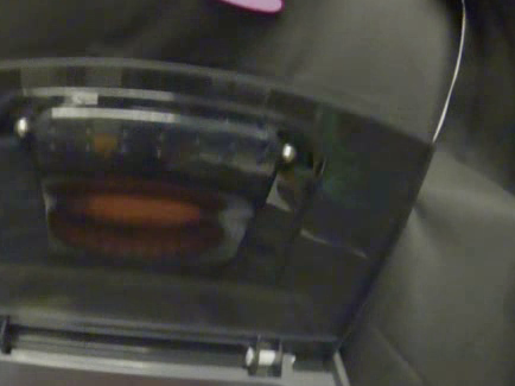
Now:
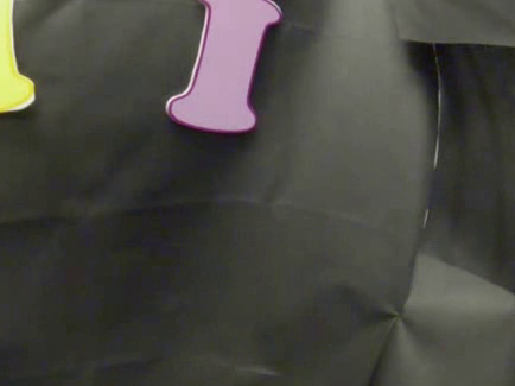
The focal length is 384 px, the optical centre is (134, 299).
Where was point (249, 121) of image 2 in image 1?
[276, 5]
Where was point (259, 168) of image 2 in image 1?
[283, 45]
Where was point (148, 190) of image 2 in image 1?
[174, 47]
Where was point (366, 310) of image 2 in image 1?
[380, 189]
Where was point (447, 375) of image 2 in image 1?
[452, 267]
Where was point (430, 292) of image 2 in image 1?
[443, 182]
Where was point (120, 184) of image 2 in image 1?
[147, 39]
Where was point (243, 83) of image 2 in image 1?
out of view
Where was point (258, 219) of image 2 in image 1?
[278, 88]
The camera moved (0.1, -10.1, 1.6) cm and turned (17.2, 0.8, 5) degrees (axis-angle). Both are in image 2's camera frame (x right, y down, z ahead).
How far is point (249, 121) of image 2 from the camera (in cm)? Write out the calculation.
Same point in image 1: (276, 5)
Lens distortion: too large to triangulate
Depth by eye ≈ 50.0 cm
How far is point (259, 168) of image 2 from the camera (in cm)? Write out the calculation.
Same point in image 1: (283, 45)
Lens distortion: too large to triangulate
Depth by eye ≈ 54.7 cm
